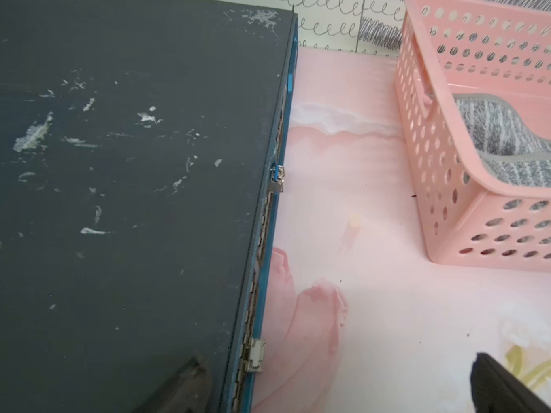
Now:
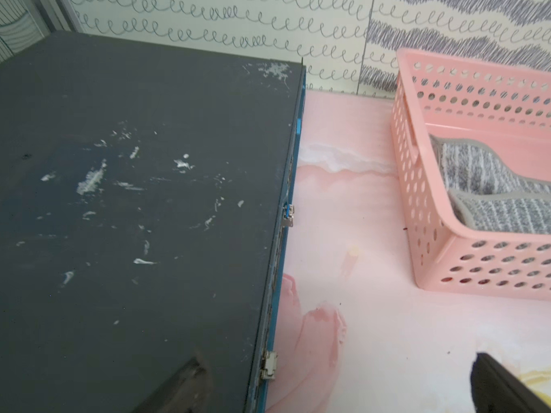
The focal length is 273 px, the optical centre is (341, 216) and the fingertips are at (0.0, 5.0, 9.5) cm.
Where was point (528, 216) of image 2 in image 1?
out of view
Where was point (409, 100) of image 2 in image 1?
[420, 41]
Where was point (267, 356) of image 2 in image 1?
[252, 344]
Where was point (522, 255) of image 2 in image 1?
out of view
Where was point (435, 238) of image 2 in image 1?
[455, 200]
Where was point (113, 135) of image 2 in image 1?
[64, 85]
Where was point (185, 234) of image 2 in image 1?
[147, 198]
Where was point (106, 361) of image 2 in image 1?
[37, 355]
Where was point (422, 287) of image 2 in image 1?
[435, 261]
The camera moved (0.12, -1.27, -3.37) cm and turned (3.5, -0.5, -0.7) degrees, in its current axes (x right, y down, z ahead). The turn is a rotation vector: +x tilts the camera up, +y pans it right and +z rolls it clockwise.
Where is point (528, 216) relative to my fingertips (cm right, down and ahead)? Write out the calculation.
Match in image 1: out of view, so can't triangulate
Depth ≈ 26.5 cm
Right of the camera = (x - centre x) · depth / focal length = (528 - 341) · 26.5 / 273 = 18.2 cm
Down from the camera = (y - centre y) · depth / focal length = (216 - 216) · 26.5 / 273 = 0.0 cm
From the fingertips = (right, down, depth) - fingertips = (18.2, 0.0, 26.5) - (0.0, 5.0, 9.5) = (18.2, -5.0, 17.0) cm
If I closed now, would that point be between the fingertips? no
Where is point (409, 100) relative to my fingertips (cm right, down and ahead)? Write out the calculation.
Match in image 1: (420, 41)
Lens distortion: small
With the camera's turn undone = (420, 41) rotated by (-3.5, 0.5, 0.7) degrees = (422, 64)
Parallax in y = 64 - 100 = -36 px
Pixels from centre = 64 - 216 = -152 px
Depth = (focal length · move down - pixels from centre · move ahead) / parallax = (273 · (-1.27) - (-152) · (-3.37)) / (-36) = (-346.71 - 512.24) / (-36) = -858.95 / (-36) = 23.9 cm
Right of the camera ≈ 5.9 cm
Down from the camera ≈ -9.5 cm
From the fingertips = (right, down, depth) - fingertips = (5.9, -9.5, 23.9) - (0.0, 5.0, 9.5) = (5.9, -14.5, 14.4) cm
If I closed now, would that point be between the fingertips? no
